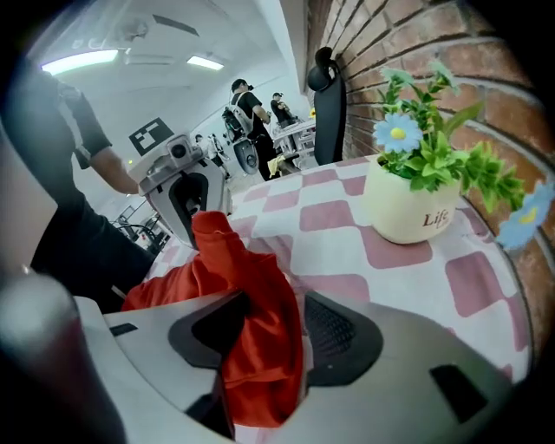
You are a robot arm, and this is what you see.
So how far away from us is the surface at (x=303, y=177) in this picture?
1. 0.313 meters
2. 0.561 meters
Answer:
1
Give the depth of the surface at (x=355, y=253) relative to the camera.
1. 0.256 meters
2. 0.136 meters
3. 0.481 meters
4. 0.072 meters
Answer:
2
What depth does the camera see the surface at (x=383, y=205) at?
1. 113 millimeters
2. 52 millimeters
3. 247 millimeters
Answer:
1
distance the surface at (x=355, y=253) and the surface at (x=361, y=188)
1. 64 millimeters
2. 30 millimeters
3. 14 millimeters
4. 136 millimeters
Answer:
4
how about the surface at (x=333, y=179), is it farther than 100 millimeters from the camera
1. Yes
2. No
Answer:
1
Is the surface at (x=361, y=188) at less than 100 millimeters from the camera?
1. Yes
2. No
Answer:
2
